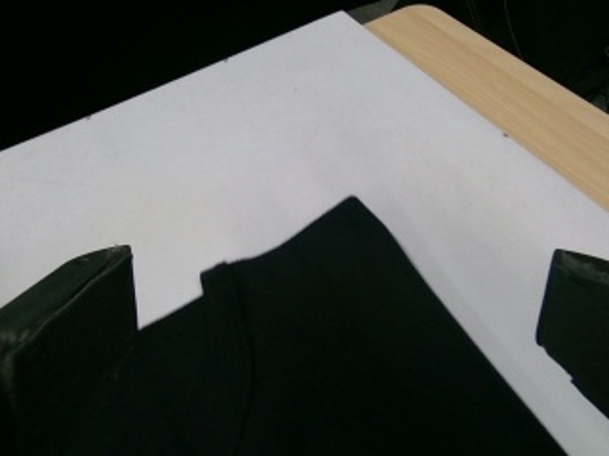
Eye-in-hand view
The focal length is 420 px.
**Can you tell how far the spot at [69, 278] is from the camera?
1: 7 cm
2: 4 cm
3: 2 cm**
1

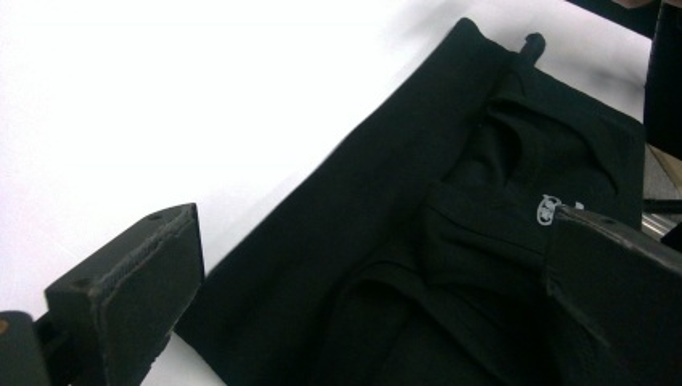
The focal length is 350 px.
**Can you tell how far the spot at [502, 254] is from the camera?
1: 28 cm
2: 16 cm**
2

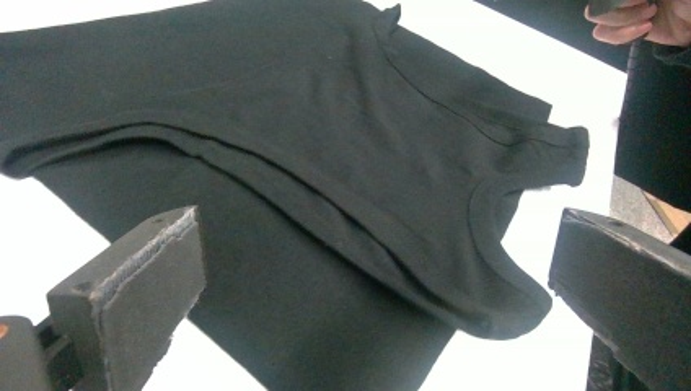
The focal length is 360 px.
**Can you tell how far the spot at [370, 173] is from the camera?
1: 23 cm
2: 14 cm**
1

